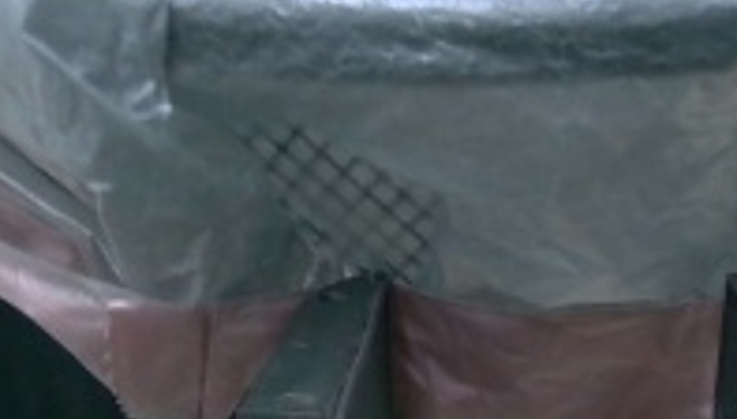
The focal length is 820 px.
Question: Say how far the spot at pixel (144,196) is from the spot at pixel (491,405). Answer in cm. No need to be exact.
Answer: 5cm

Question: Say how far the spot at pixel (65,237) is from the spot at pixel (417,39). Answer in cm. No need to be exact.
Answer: 6cm

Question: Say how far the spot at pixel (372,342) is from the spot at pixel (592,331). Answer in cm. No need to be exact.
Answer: 3cm

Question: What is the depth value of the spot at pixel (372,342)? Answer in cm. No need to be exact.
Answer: 9cm

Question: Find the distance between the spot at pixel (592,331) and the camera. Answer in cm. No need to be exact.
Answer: 10cm

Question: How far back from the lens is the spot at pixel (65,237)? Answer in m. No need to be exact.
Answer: 0.11m

